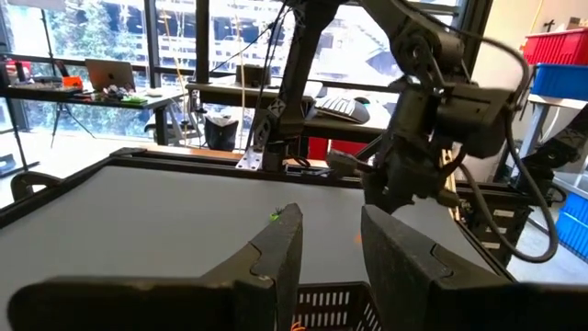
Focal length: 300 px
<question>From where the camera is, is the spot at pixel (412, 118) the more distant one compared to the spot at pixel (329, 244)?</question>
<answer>nope</answer>
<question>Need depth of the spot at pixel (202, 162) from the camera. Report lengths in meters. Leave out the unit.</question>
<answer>0.709</answer>
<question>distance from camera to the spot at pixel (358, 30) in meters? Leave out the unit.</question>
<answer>3.050</answer>
